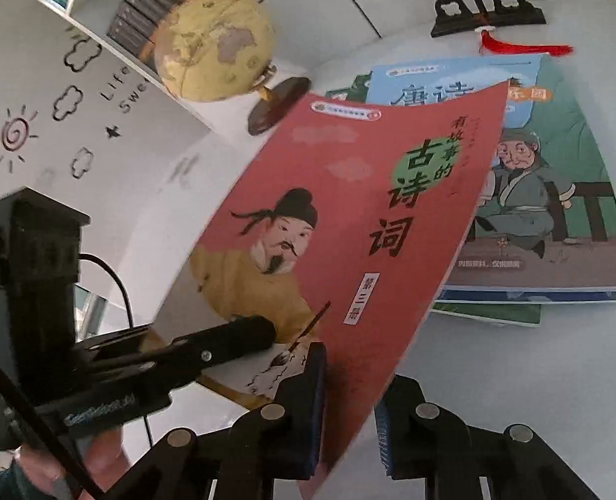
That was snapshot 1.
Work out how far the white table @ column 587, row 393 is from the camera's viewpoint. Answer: 83 mm
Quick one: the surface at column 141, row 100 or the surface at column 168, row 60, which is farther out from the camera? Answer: the surface at column 141, row 100
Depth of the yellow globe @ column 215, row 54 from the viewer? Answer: 334 mm
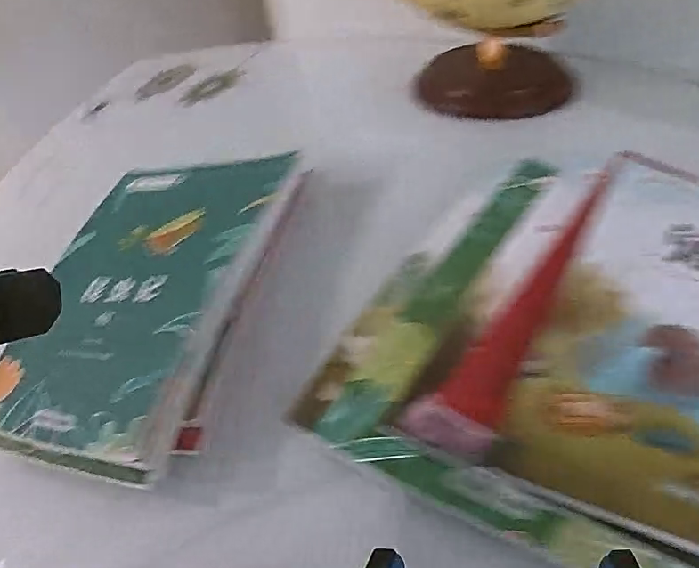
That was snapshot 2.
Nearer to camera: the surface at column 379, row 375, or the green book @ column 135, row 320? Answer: the surface at column 379, row 375
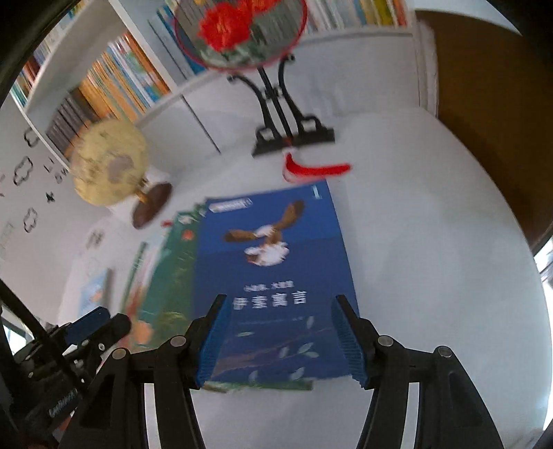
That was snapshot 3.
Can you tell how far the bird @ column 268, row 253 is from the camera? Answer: 225 mm
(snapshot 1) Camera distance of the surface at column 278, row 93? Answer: 476 mm
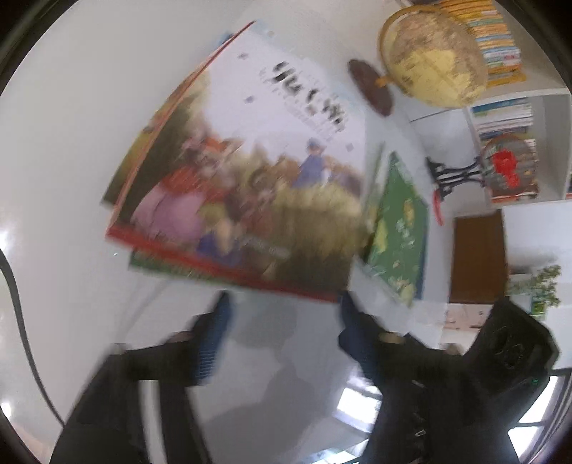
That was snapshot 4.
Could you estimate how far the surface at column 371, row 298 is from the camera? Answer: 264 mm
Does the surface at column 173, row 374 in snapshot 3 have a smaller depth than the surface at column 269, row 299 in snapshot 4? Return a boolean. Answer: true
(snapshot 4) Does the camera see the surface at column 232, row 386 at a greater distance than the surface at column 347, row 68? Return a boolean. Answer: false
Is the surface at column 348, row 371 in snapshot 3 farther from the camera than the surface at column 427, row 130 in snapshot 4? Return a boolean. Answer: false
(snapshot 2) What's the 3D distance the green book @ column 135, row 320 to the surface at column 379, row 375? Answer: 144 mm
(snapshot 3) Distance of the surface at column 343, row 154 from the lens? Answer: 300 mm
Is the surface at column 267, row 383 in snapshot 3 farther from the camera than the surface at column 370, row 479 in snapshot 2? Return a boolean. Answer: false
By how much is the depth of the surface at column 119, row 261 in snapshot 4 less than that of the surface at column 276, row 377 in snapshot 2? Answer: 176 mm
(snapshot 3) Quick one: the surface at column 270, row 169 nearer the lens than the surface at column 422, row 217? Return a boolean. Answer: false
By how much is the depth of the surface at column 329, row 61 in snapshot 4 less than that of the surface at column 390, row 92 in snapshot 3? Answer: 41 mm
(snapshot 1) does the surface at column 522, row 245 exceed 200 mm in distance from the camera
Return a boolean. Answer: false
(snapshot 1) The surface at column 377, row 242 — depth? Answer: 148 mm
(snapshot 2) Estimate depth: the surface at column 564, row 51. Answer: 495 mm
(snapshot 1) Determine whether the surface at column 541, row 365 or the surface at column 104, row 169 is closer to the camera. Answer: the surface at column 541, row 365
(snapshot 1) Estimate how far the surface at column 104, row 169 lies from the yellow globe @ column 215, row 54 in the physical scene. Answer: 1531 mm
